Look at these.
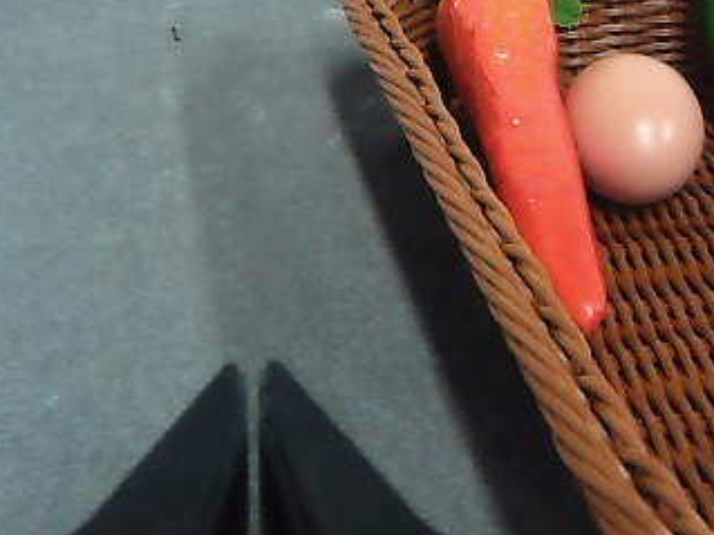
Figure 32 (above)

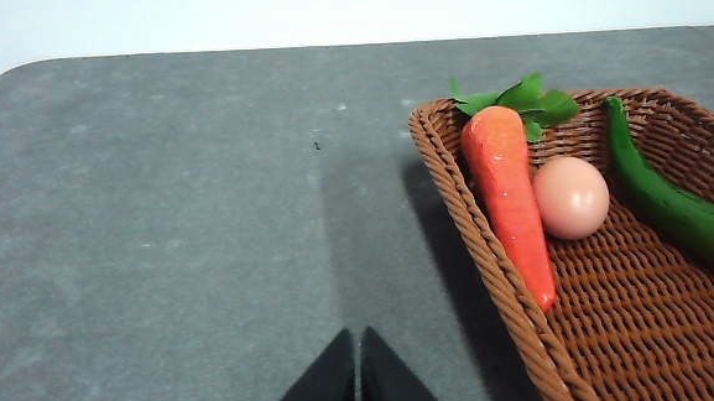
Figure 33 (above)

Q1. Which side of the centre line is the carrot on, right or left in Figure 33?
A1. right

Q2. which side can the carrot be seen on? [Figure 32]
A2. right

